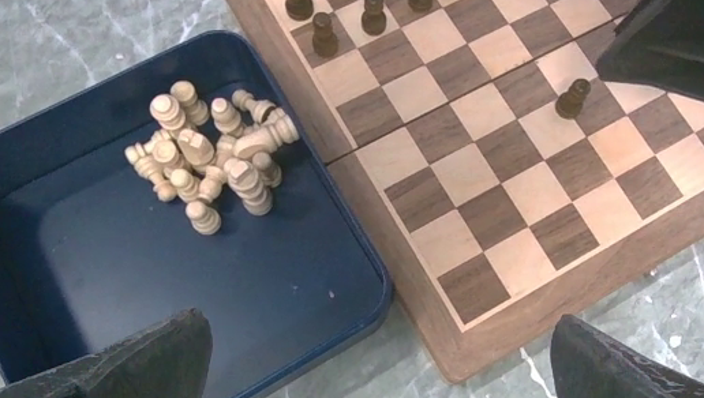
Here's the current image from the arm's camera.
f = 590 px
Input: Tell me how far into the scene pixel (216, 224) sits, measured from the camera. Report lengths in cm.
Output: 35.4 centimeters
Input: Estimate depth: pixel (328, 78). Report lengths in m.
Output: 0.365 meters
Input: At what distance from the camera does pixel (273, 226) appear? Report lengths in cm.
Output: 36.0 centimeters
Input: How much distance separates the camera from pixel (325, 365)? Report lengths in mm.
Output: 334 millimeters
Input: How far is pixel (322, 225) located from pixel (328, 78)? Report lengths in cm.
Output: 8.9 centimeters
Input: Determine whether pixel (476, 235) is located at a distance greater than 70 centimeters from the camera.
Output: no
